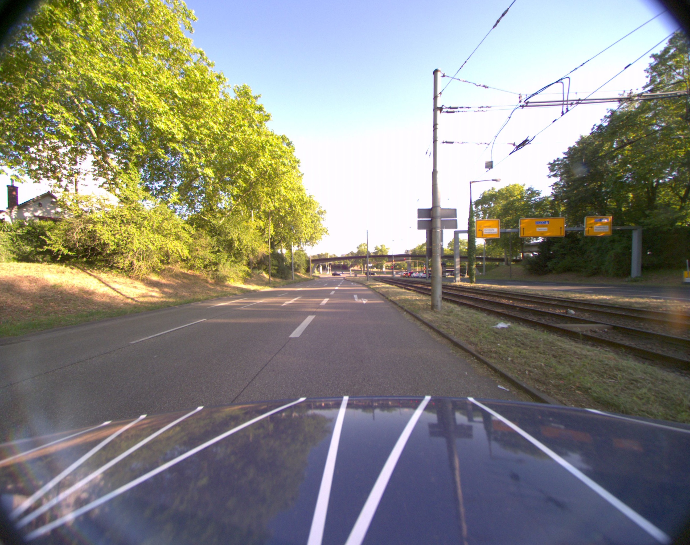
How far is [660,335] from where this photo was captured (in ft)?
19.6

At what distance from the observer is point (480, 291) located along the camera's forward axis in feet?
60.2

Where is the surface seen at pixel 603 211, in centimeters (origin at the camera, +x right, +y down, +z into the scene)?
(3318, -819, 3126)

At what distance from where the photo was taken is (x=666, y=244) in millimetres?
25437

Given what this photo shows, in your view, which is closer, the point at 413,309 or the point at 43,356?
the point at 43,356

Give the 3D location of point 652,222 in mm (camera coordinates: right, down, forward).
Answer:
(30764, -5333, 24393)

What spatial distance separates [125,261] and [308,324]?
15494 millimetres

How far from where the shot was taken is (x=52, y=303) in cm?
1027

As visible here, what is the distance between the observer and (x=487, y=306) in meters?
11.1

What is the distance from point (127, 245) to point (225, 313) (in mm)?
10432

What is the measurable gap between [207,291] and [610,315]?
2304cm

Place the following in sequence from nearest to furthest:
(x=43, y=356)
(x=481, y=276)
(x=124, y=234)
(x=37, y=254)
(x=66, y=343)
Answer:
(x=43, y=356)
(x=66, y=343)
(x=124, y=234)
(x=37, y=254)
(x=481, y=276)

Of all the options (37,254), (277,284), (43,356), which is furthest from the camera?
(277,284)

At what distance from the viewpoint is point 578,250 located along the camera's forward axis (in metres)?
37.0

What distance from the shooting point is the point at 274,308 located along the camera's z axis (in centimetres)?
1215

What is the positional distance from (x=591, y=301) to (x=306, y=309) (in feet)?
42.6

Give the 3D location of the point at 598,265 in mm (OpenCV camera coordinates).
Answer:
(32245, -1246, 31053)

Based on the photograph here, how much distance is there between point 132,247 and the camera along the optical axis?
43.8 ft

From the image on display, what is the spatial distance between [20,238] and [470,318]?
83.8 ft

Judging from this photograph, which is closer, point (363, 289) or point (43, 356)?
point (43, 356)

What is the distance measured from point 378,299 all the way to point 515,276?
4220 centimetres

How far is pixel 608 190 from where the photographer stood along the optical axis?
86.0 ft

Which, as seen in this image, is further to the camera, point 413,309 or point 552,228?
point 552,228
